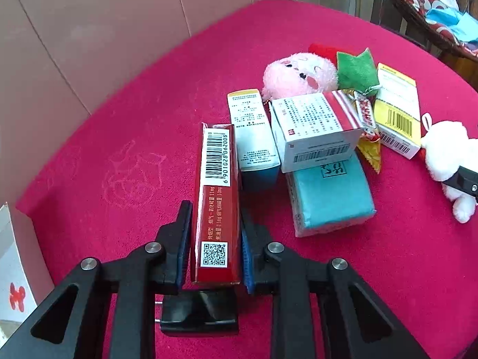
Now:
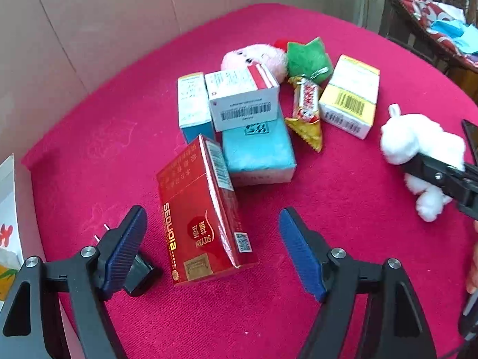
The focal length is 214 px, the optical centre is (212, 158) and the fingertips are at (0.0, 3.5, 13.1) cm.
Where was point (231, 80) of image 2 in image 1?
[309, 114]
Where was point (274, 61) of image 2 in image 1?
[329, 76]
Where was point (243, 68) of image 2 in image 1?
[319, 96]
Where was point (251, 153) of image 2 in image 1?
[333, 201]
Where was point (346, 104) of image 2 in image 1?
[397, 123]
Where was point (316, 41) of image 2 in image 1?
[366, 53]
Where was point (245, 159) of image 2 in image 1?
[327, 209]
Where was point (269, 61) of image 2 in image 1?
[324, 76]
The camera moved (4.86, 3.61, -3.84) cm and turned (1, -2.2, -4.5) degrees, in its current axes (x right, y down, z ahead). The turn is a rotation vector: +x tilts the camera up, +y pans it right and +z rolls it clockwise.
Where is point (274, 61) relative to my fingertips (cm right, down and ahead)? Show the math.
Same point in image 1: (329, 76)
Lens distortion: too large to triangulate
Depth ≈ 19.3 cm
Right of the camera ≈ 6.3 cm
Down from the camera ≈ -9.7 cm
Offset = (right, down, depth) − fingertips = (6.3, -9.7, 19.3) − (0.0, 3.5, 13.1) = (6.3, -13.2, 6.2) cm
Would closing now pinch that exact spot? no
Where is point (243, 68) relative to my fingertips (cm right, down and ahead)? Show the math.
Same point in image 1: (319, 96)
Lens distortion: too large to triangulate
Depth ≈ 15.6 cm
Right of the camera ≈ 2.5 cm
Down from the camera ≈ -7.1 cm
Offset = (right, down, depth) − fingertips = (2.5, -7.1, 15.6) − (0.0, 3.5, 13.1) = (2.5, -10.6, 2.5) cm
Would closing now pinch that exact spot? no
